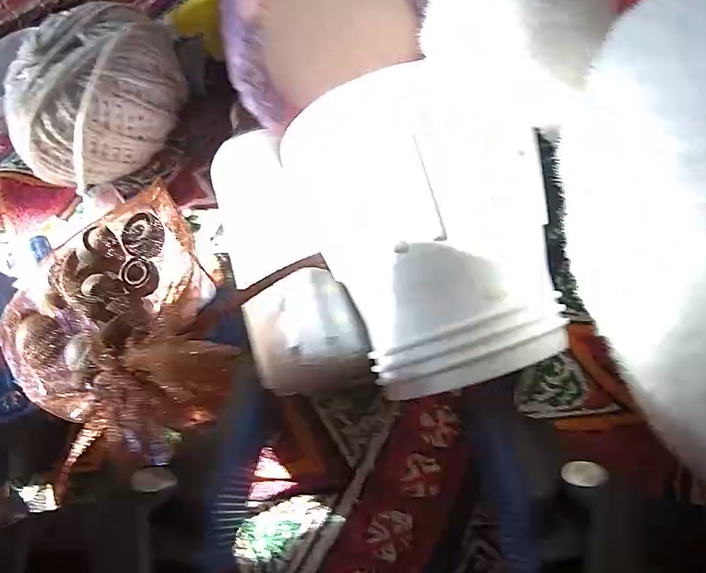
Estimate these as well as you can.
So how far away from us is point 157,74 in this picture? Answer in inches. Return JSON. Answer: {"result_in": 6.2}
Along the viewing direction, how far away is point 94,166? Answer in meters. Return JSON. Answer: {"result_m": 0.158}
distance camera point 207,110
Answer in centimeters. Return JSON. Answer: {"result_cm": 18.7}
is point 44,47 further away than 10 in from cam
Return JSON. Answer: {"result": false}
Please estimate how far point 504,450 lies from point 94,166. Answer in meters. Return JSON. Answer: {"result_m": 0.152}
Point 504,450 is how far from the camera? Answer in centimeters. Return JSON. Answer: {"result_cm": 8.2}
